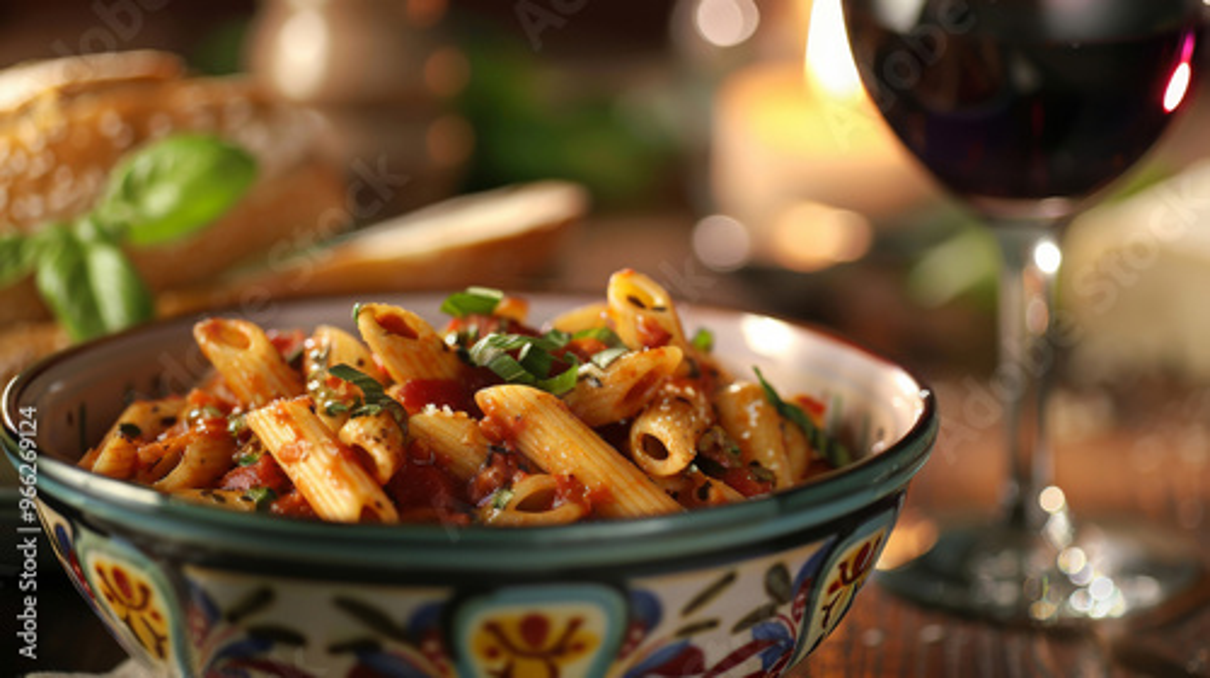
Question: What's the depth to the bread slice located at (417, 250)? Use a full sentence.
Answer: The bread slice located at (417, 250) sits 63.3 cm from the camera.

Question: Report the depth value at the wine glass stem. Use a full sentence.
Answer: The distance from the camera to the wine glass stem is 52.1 cm.

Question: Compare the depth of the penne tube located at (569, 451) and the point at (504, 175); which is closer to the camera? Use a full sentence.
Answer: Out of the penne tube located at (569, 451) and the point at (504, 175), closest to the camera is the penne tube located at (569, 451).

